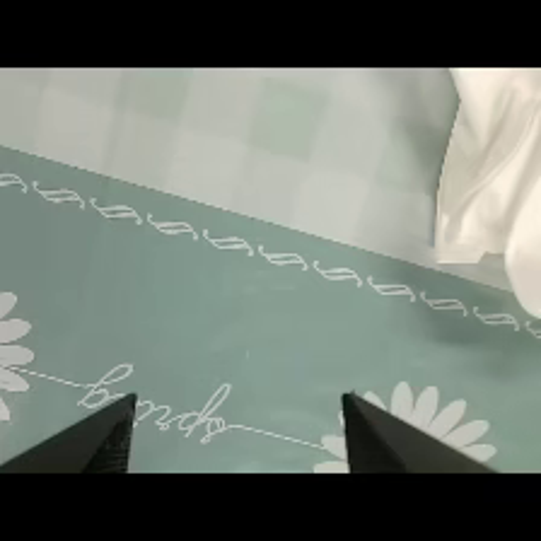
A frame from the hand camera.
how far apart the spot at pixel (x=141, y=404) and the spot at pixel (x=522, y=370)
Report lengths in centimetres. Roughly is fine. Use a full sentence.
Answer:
Measured point to point, the spot at pixel (x=141, y=404) and the spot at pixel (x=522, y=370) are 25 centimetres apart.
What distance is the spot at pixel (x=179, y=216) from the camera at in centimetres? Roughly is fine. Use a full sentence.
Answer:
The spot at pixel (x=179, y=216) is at a depth of 34 centimetres.
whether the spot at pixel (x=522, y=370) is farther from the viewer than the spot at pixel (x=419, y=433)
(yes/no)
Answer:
Yes
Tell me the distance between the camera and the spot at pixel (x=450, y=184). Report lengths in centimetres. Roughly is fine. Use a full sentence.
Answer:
Seen from the camera, the spot at pixel (x=450, y=184) lies at a depth of 34 centimetres.
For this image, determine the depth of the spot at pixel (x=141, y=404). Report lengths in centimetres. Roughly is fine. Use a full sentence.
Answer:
The spot at pixel (x=141, y=404) lies at roughly 37 centimetres from the camera.
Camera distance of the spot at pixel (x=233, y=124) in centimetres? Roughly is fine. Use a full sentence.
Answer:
The spot at pixel (x=233, y=124) appears at a camera distance of 33 centimetres.
